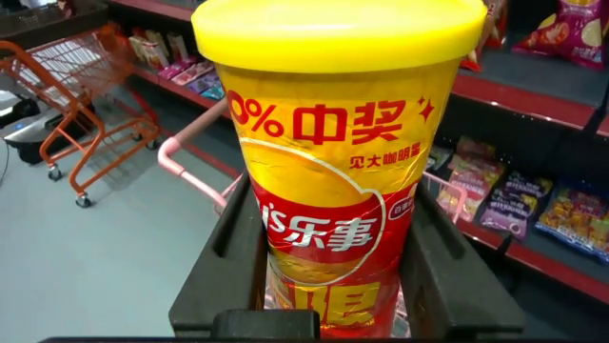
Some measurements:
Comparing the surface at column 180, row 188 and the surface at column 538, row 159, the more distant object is the surface at column 180, row 188.
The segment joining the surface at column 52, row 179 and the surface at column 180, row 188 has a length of 3.1 feet.
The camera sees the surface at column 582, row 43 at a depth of 2.1 feet.
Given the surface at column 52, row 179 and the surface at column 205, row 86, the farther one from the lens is the surface at column 52, row 179.
